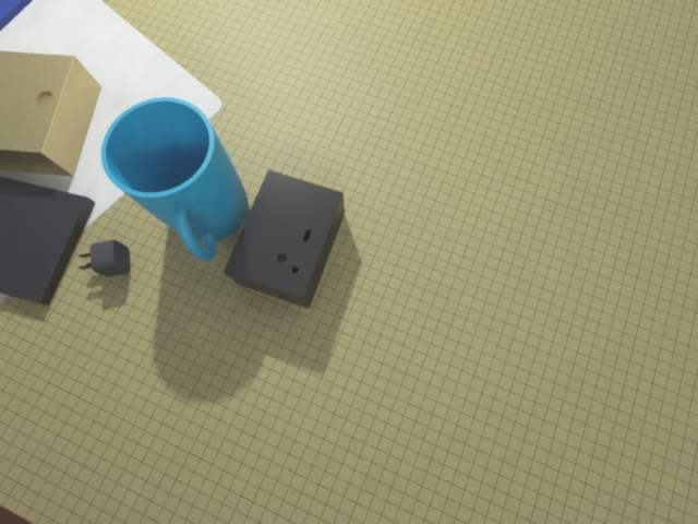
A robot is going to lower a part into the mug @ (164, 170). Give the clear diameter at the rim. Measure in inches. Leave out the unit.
3
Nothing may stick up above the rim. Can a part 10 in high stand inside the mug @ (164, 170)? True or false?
false
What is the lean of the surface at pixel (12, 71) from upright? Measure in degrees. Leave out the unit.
90
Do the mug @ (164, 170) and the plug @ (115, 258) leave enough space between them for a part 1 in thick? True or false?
true
